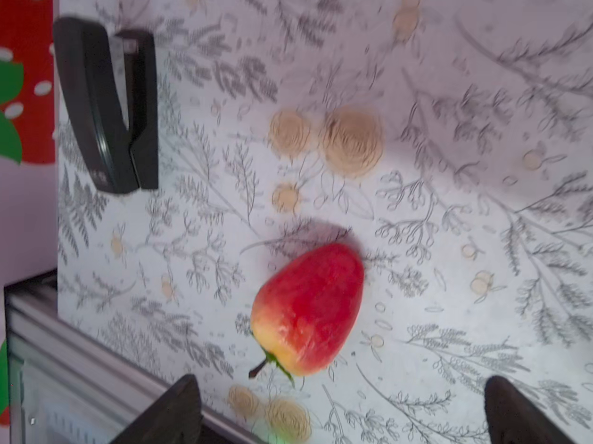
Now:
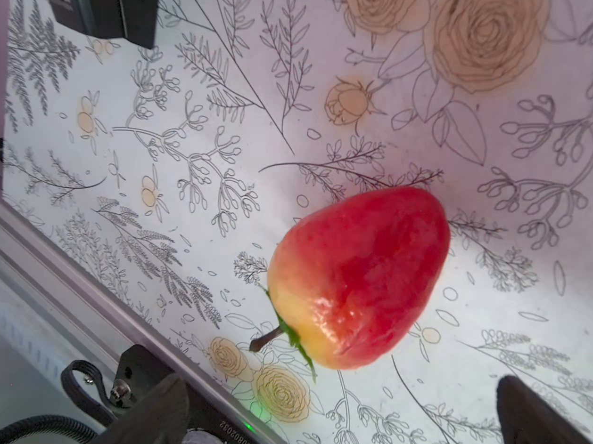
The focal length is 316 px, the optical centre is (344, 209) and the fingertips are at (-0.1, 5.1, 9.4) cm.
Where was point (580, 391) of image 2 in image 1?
[481, 355]
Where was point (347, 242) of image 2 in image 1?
[292, 287]
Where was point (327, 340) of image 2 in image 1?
[290, 353]
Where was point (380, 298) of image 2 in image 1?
[318, 317]
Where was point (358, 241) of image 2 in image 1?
[299, 285]
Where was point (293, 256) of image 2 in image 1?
[261, 304]
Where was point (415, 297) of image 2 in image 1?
[344, 312]
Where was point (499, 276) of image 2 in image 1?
[405, 287]
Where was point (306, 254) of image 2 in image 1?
[268, 301]
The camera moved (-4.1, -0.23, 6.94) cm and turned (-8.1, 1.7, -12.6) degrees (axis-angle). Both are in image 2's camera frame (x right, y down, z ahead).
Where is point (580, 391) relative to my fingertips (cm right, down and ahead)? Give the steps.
Match in image 1: (481, 355)
Lens distortion: small
Without the rotation = (481, 355) rotated by (8.1, -1.7, 12.6) degrees = (435, 326)
Shift in x = 435 - 580 = -145 px
Pixels from centre = 435 - 344 = 91 px
Depth = (focal length · move right - pixels from centre · move ahead) / shift = (316 · (-4.1) - 91 · 6.94) / (-145) = (-1295.6 - 631.54) / (-145) = -1927.14 / (-145) = 13.3 cm
Right of the camera ≈ 10.0 cm
Down from the camera ≈ 7.2 cm
Offset = (right, down, depth) - fingertips = (10.0, 7.2, 13.3) - (-0.1, 5.1, 9.4) = (10.1, 2.1, 3.9) cm
Would closing now pinch that exact spot? no
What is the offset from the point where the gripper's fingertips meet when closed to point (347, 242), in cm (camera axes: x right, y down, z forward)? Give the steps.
Match in image 1: (292, 287)
Lens distortion: small
Without the rotation = (292, 287) rotated by (8.1, -1.7, 12.6) degrees = (273, 228)
Shift in x = 273 - 347 = -74 px
Pixels from centre = 273 - 344 = -71 px
Depth = (focal length · move right - pixels from centre · move ahead) / shift = (316 · (-4.1) - (-71) · 6.94) / (-74) = (-1295.6 - (-492.74)) / (-74) = -802.86 / (-74) = 10.8 cm
Right of the camera = (x - centre x) · depth / focal length = (347 - 344) · 10.8 / 316 = 0.1 cm
Down from the camera = (y - centre y) · depth / focal length = (242 - 209) · 10.8 / 316 = 1.1 cm
Offset = (right, down, depth) - fingertips = (0.1, 1.1, 10.8) - (-0.1, 5.1, 9.4) = (0.2, -4.0, 1.4) cm
Would closing now pinch that exact spot? no
